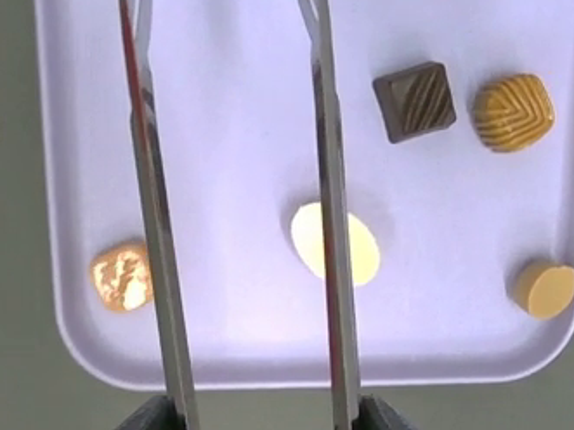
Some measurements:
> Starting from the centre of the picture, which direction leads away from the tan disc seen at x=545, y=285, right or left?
left
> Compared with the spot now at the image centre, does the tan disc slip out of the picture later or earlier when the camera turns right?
later
